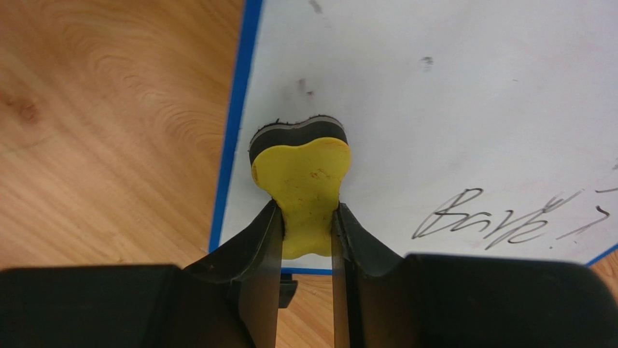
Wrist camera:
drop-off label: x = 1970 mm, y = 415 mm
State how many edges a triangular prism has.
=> Nine
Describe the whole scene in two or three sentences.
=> A dark gripper is at a yellow eraser with a dark pad, over a white board with a blue edge. The board lies on a wooden surface and has dark scribbles and a few smudges on it.
Judge whether the point at 582,56 lies more than 0.062 meters away from the camera. (yes/no)
=> yes
Please identify which of the point at 161,245 and the point at 554,116 is nearest the camera.
=> the point at 554,116
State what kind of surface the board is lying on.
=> A wood-grain surface
Is the distance from the camera to the point at 241,187 smaller than the distance from the camera to the point at 332,38? (yes/no)
=> no
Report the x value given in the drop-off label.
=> 1970 mm
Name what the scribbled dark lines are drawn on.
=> The white board
Tell me the distance between the camera and the yellow eraser at pixel 304,181. Roughly is fine.
=> 0.12 meters
